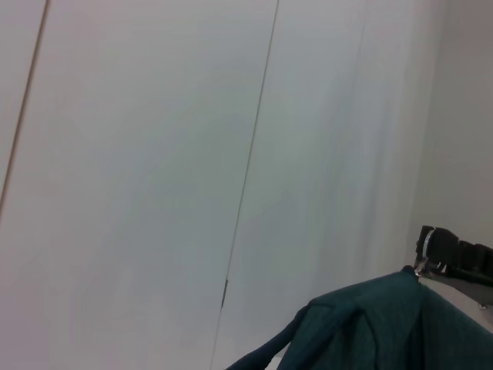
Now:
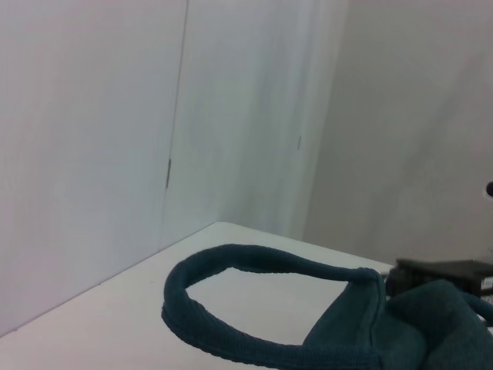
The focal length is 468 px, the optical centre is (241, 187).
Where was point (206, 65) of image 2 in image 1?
[267, 198]
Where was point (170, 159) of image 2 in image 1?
[227, 279]
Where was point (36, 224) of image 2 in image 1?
[95, 315]
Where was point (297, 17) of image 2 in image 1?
[361, 168]
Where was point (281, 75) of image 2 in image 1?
[346, 218]
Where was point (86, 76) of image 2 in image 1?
[156, 193]
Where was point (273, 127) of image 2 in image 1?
[339, 268]
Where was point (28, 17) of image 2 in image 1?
[115, 143]
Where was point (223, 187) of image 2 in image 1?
[282, 320]
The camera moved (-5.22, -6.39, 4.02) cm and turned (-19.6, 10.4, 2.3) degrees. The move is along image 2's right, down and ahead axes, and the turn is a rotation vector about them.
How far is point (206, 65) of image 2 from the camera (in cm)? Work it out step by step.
Match in image 1: (267, 198)
Lens distortion: small
With the camera's turn undone = (267, 198) rotated by (19.6, -10.4, -2.3) degrees = (177, 32)
Parallax in y = 32 - 65 = -33 px
Pixels from centre = 32 - 187 = -155 px
Depth = (focal length * move down - pixels from centre * move ahead) / parallax = (468 * (-6.39) - (-155) * 4.02) / (-33) = (-2990.52 - (-623.1)) / (-33) = -2367.42 / (-33) = 71.7 cm
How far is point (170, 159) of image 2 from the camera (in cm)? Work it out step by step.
Match in image 1: (227, 279)
Lens distortion: small
With the camera's turn undone = (227, 279) rotated by (19.6, -10.4, -2.3) degrees = (141, 119)
Parallax in y = 119 - 159 = -40 px
Pixels from centre = 119 - 187 = -68 px
Depth = (focal length * move down - pixels from centre * move ahead) / parallax = (468 * (-6.39) - (-68) * 4.02) / (-40) = (-2990.52 - (-273.36)) / (-40) = -2717.16 / (-40) = 67.9 cm
